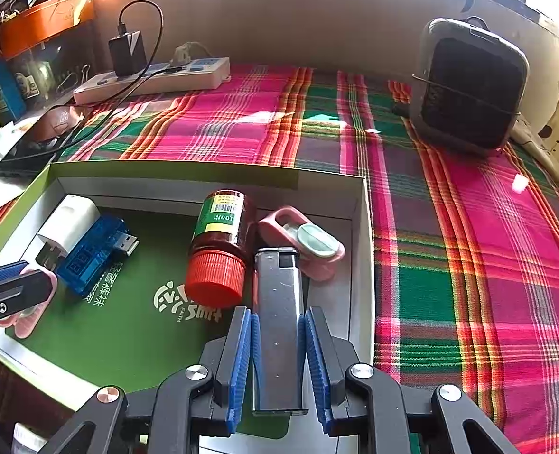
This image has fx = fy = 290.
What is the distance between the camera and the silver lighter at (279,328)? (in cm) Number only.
11.3
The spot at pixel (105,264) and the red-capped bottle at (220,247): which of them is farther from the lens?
spot at pixel (105,264)
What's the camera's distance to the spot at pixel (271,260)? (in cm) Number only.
13.3
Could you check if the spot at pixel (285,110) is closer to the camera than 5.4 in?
no
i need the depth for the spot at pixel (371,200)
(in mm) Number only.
201
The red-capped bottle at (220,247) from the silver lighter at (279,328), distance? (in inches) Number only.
1.8
